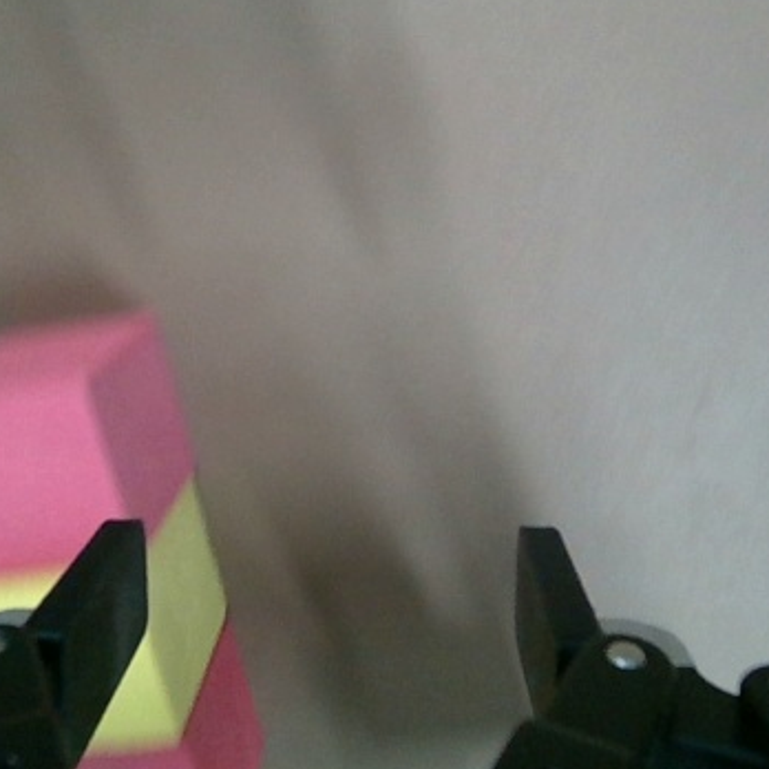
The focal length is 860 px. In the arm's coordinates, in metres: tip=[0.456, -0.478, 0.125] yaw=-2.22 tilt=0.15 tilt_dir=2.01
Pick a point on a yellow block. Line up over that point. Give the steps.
Yellow block: at (149, 708)
Spot straight below the gripper: (382, 358)
Gap right in the picture ~ -0.070 m
Gap up in the picture ~ -0.096 m
Picture right, in the arm's axes = (cos(yaw), sin(yaw)) = (cos(-2.22), sin(-2.22)) = (-0.605, -0.797)
Picture up, in the arm's axes = (-sin(yaw), cos(yaw)) = (0.797, -0.605)
Move = gap right * picture right + gap up * picture up = -0.070 * (-0.605, -0.797) + (-0.096) * (0.797, -0.605) = (-0.034, 0.114) m
New position = tip + move = (0.456, -0.478) + (-0.034, 0.114) = (0.422, -0.364) m
Distance to move = sqrt((-0.034)**2 + 0.114**2) = 0.119 m
Already lined up (within 0.02 m)? 0.119 >= 0.02, so no
